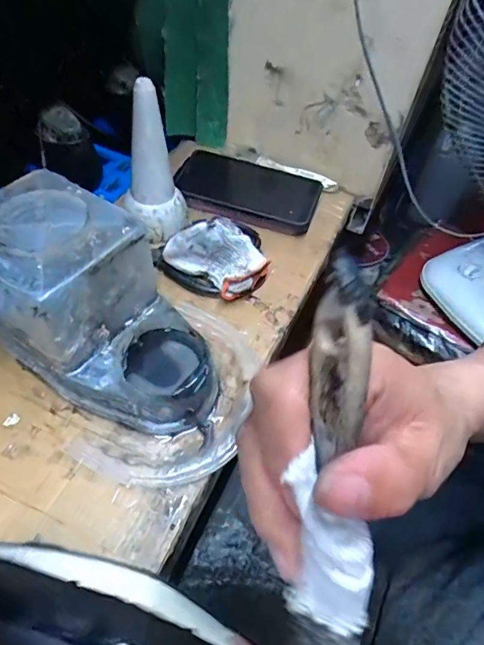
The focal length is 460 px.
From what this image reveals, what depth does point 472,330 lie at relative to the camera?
0.64m

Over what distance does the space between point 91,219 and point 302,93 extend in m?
0.30

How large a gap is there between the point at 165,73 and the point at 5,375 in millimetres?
391

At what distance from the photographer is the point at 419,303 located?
68.1 centimetres

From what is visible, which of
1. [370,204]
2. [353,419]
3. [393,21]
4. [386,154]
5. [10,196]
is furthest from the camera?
[370,204]

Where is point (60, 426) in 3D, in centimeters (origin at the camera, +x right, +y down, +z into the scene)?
(-13.5, 7.7, 33.8)

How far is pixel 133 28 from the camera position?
522 millimetres

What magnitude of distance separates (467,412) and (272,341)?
8.42 inches

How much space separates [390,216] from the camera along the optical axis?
1.11m

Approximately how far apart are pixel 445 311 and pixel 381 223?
0.54 m

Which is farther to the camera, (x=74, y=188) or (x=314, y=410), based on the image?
(x=74, y=188)

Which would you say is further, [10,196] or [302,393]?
[10,196]

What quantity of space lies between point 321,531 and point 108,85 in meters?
0.61

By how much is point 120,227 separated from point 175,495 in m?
0.19

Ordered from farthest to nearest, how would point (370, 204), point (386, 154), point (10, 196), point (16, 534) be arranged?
point (370, 204) > point (386, 154) > point (10, 196) > point (16, 534)

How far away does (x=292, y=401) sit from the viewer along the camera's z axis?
0.482ft

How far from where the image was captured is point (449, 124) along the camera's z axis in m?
0.54

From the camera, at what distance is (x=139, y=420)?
0.33 meters

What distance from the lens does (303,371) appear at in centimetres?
15.0

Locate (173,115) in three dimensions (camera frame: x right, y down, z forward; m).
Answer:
(-0.086, -0.260, 0.573)

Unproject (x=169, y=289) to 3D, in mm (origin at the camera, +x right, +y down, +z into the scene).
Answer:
(-68, -31, 431)

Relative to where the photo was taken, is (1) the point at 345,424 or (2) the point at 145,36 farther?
(2) the point at 145,36

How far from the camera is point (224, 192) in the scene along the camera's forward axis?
0.50 meters
